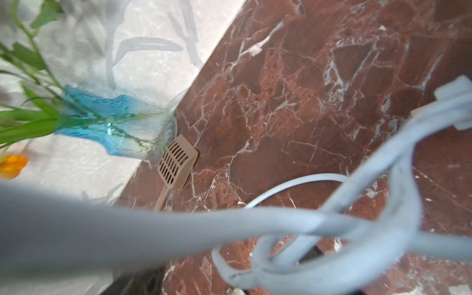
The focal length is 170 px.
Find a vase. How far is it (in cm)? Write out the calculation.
Position in the image: (133, 127)
Edges: (110, 154), (124, 95)
Size in the image = √((124 - 110)² + (154 - 95)²) = 61 px
Physical size ≈ 11.8 cm
Distance = focal length × physical size / size in the image = 170 × 11.8 / 61 = 32.9 cm
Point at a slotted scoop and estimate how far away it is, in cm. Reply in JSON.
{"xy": [179, 157], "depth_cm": 34.2}
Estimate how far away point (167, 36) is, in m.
0.339
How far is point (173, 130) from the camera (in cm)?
39.2
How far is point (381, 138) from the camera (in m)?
0.168
